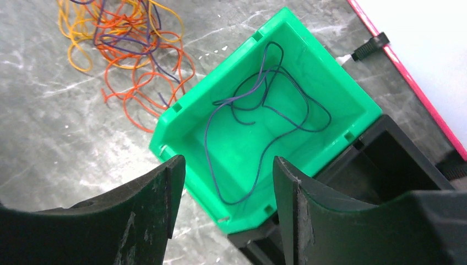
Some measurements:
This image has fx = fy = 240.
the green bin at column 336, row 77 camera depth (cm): 19.6
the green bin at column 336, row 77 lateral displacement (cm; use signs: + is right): +8.7
